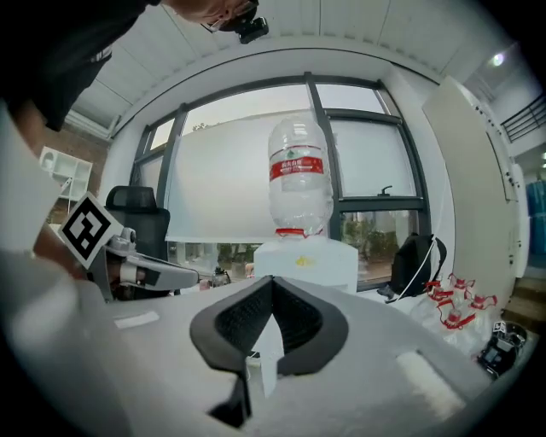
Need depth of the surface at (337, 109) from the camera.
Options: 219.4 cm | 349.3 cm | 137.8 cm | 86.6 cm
86.6 cm
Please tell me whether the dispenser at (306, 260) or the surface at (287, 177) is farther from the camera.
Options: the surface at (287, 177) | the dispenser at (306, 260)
the surface at (287, 177)
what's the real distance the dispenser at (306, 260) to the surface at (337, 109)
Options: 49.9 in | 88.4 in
49.9 in
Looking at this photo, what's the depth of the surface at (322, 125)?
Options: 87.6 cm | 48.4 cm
87.6 cm
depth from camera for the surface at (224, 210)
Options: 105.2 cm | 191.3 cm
105.2 cm
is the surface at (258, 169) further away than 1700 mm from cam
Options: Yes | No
No
